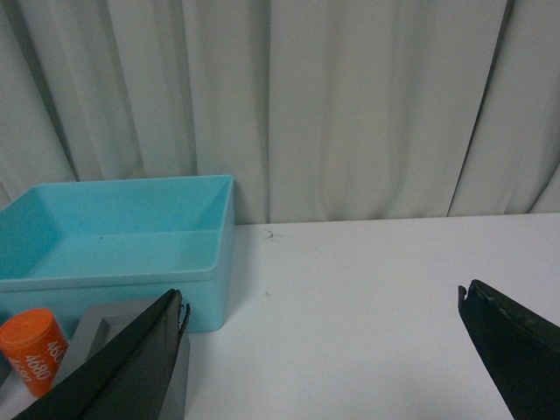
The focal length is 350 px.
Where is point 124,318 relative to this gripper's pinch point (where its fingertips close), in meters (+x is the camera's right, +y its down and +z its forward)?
(-0.160, 0.079, 0.237)

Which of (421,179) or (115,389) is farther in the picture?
(421,179)

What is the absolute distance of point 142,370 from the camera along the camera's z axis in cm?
7.7

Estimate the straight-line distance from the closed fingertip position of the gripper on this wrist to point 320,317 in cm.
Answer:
35.2

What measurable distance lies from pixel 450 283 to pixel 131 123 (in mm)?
518

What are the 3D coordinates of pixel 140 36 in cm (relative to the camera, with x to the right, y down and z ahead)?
(-17.8, -22.6, 43.7)

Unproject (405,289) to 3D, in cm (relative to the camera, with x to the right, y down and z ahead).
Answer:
(17.0, 10.2, 47.3)

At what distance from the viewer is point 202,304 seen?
1.272ft

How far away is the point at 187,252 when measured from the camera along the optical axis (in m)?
0.547

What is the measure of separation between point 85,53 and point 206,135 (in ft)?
0.607

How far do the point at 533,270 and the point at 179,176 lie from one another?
55.1 cm

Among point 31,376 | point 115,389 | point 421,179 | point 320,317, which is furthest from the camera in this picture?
point 421,179

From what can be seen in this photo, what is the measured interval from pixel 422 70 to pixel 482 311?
0.471 m

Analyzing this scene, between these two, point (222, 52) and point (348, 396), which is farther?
point (222, 52)

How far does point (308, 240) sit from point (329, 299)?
13.5 cm

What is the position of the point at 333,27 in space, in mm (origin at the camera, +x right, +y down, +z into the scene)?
(68, -241, 447)

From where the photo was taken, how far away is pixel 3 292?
1.168ft

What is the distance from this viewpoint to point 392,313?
43.7 cm

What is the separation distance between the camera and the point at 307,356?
0.386 meters

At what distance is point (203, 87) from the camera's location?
476mm

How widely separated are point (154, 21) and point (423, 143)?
41.6cm

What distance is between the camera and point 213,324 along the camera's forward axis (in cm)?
41.0

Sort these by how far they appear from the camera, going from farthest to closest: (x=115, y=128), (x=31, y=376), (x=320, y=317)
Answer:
(x=115, y=128) → (x=320, y=317) → (x=31, y=376)

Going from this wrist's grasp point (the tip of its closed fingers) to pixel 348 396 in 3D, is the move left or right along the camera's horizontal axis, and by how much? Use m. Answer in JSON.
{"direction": "right", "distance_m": 0.059}

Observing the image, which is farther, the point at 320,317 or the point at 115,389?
the point at 320,317

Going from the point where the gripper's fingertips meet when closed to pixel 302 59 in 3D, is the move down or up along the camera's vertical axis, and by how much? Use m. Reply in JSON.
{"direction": "up", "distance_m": 0.227}

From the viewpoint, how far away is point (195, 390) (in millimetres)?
353
